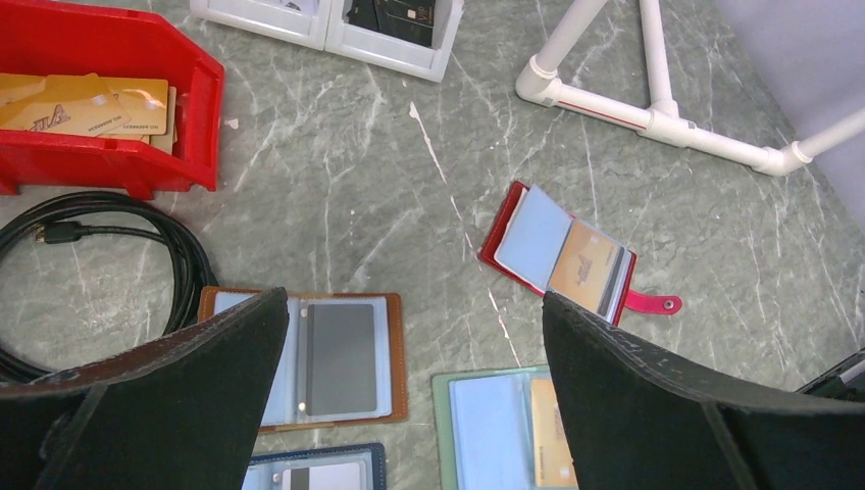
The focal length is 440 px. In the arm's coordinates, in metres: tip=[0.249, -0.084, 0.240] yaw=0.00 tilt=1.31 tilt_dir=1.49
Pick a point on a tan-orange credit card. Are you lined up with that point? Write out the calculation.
Tan-orange credit card: at (586, 267)
Going straight down, the gripper lands at: (341, 377)
Error right in the image ≈ 0.233 m
Error up in the image ≈ 0.115 m
Image right, in the arm's axes = (cos(yaw), sin(yaw)) = (cos(0.00), sin(0.00)) = (1.000, 0.000)
Image up, in the arm's axes = (-sin(yaw), cos(yaw)) = (0.000, 1.000)
Move = error right · image right + error up · image up = 0.233 · (1.000, 0.000) + 0.115 · (0.000, 1.000) = (0.233, 0.115) m
Target = tip + move = (0.249, -0.084) + (0.233, 0.115) = (0.482, 0.031) m
Distance to move = √(0.233² + 0.115²) = 0.260 m
Lined up (within 0.02 m)? 0.260 ≥ 0.02, so no
